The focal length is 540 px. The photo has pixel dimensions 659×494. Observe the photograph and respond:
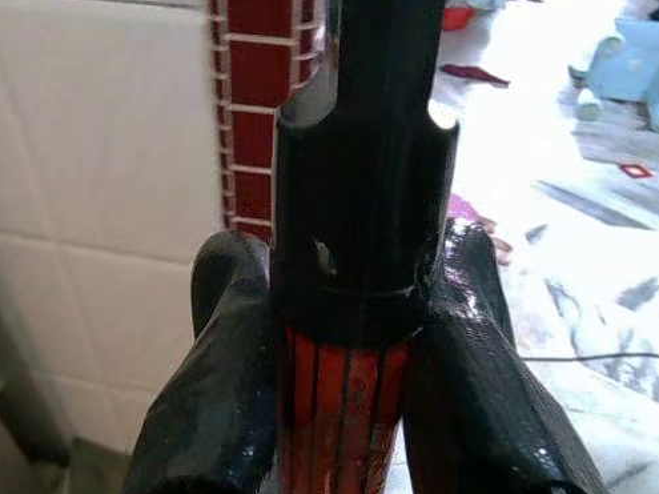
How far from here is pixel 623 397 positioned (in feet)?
3.39

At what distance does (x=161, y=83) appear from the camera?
411mm

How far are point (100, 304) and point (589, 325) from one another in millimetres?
987

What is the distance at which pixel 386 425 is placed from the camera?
84mm

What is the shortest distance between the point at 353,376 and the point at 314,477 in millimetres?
26

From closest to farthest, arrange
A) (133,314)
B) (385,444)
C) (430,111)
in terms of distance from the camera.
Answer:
(430,111) → (385,444) → (133,314)

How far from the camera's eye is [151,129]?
17.25 inches

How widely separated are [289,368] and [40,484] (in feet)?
2.64

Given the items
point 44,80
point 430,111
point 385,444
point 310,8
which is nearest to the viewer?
point 430,111

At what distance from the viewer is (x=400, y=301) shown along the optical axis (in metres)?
0.07

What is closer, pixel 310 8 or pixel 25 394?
pixel 310 8

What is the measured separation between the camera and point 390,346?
7.4 cm

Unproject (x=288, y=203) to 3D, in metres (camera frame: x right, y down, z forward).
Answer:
(-0.005, -0.005, 0.067)

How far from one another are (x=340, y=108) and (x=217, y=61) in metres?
0.35

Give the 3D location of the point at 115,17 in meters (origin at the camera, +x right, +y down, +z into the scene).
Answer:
(-0.154, -0.165, 0.386)

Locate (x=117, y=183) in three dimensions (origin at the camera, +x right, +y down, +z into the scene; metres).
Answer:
(-0.190, -0.057, 0.479)

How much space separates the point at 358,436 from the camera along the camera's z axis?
8.4 cm

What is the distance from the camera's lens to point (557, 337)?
1.13 m

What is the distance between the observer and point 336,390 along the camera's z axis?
3.06 inches

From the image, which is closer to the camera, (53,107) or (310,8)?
(310,8)

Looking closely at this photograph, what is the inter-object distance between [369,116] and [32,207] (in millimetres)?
546

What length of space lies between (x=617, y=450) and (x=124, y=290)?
86.4cm

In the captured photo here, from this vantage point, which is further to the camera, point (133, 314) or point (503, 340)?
point (133, 314)
